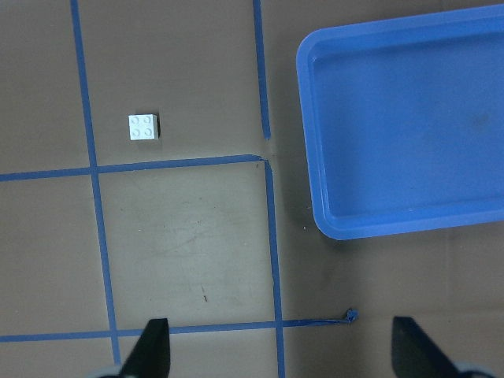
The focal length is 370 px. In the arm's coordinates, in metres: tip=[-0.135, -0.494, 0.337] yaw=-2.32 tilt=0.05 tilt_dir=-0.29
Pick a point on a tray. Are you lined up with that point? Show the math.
Tray: at (402, 94)
Spot straight below the gripper: (270, 213)
Gap right in the picture ≈ 0.175 m
Gap up in the picture ≈ 0.157 m
Picture right, in the arm's axes = (cos(yaw), sin(yaw)) = (cos(-2.32), sin(-2.32)) = (-0.681, -0.732)
Picture up, in the arm's axes = (-sin(yaw), cos(yaw)) = (0.732, -0.681)
Move = gap right · picture right + gap up · picture up = 0.175 · (-0.681, -0.732) + 0.157 · (0.732, -0.681) = (-0.004, -0.235) m
Goal = tip + move = (-0.135, -0.494) + (-0.004, -0.235) = (-0.139, -0.729) m
Distance to move = √((-0.004)² + (-0.235)²) = 0.235 m
Lined up (within 0.02 m)? 0.235 ≥ 0.02, so no
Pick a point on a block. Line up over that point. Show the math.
Block: at (142, 125)
Spot straight below the gripper: (270, 213)
Gap right in the picture ≈ -0.168 m
Gap up in the picture ≈ 0.124 m
Picture right, in the arm's axes = (cos(yaw), sin(yaw)) = (cos(-2.32), sin(-2.32)) = (-0.681, -0.732)
Picture up, in the arm's axes = (-sin(yaw), cos(yaw)) = (0.732, -0.681)
Move = gap right · picture right + gap up · picture up = -0.168 · (-0.681, -0.732) + 0.124 · (0.732, -0.681) = (0.205, 0.039) m
Goal = tip + move = (-0.135, -0.494) + (0.205, 0.039) = (0.070, -0.455) m
Distance to move = √(0.205² + 0.039²) = 0.209 m
Lined up before the move (within 0.02 m)? 0.209 ≥ 0.02, so no
